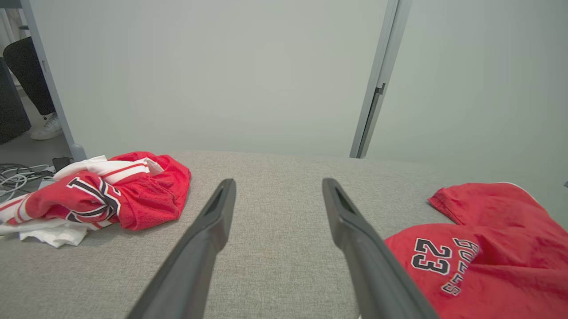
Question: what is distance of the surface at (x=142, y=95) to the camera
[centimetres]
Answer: 64.7 centimetres

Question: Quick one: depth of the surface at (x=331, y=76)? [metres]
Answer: 0.665 metres

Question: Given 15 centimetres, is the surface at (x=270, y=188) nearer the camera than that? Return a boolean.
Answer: false

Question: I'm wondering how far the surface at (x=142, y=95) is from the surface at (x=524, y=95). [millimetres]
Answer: 1262 millimetres

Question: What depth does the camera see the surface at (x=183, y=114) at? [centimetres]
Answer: 68.4 centimetres

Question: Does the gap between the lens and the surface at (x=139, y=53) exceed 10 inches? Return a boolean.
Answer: true

